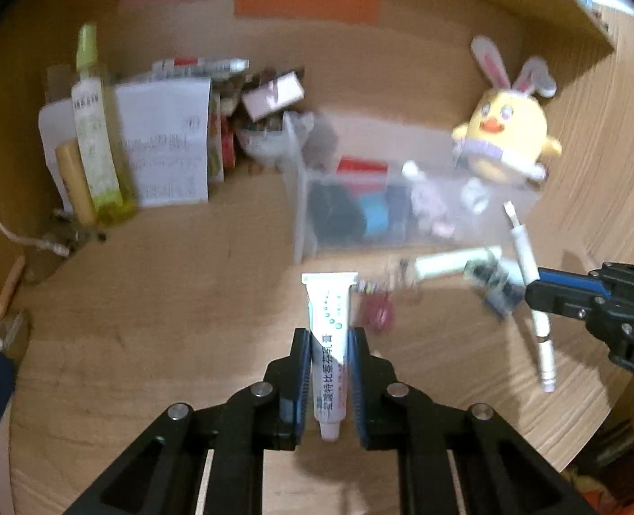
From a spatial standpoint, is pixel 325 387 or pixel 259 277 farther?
pixel 259 277

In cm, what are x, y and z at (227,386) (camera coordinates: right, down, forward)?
(-5.3, 7.4, 14.3)

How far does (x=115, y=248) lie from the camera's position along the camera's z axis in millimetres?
219

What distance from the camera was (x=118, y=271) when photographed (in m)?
0.199

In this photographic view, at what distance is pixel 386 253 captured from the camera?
24.1cm

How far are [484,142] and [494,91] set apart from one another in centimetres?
11.6

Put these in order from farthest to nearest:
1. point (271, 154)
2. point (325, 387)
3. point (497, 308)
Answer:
point (271, 154) → point (497, 308) → point (325, 387)

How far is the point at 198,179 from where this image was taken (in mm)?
267

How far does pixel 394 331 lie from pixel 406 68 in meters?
0.413

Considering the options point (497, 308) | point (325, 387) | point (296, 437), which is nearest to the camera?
point (296, 437)

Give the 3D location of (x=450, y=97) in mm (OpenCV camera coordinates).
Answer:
(239, -296, 403)

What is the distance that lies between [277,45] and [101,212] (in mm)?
314

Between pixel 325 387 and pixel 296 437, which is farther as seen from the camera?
pixel 325 387

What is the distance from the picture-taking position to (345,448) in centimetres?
12.1

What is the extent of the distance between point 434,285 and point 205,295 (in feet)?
0.597

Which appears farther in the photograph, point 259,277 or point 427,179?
point 259,277

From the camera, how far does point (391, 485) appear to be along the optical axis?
0.341 ft

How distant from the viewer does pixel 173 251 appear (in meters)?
0.223

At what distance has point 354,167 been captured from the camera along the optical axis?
299mm

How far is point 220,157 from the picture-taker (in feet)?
0.987

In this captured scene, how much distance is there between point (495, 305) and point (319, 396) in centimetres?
16.9

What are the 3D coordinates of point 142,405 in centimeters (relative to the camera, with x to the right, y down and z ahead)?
(-10.6, 8.7, 12.4)

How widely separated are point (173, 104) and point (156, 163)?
69 millimetres
